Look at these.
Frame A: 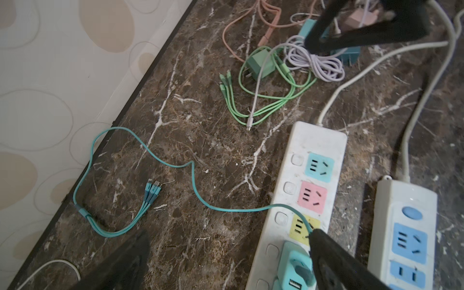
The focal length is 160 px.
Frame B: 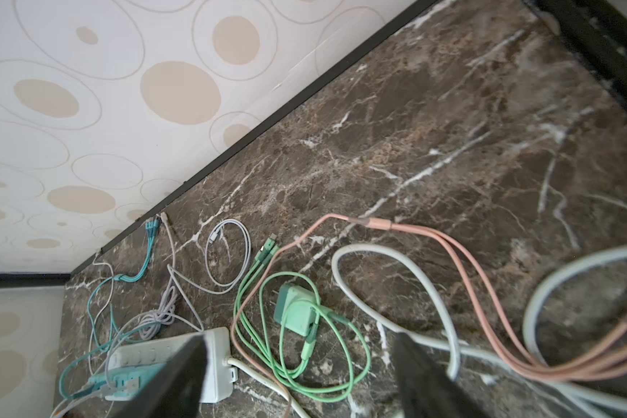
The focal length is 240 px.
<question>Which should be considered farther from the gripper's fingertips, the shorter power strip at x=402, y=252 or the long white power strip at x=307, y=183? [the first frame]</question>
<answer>The shorter power strip.</answer>
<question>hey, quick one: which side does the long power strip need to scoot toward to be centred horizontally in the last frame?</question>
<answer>Right.</answer>
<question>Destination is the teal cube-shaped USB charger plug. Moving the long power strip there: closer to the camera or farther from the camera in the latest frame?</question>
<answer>Closer.</answer>
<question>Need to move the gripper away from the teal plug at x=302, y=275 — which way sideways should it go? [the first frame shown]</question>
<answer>Left.</answer>
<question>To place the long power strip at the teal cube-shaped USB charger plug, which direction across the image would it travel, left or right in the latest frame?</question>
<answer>Right.</answer>
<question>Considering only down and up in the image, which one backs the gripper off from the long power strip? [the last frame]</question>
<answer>Up.</answer>
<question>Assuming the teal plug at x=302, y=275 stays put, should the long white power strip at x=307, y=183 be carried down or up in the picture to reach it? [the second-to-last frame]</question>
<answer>Down.</answer>
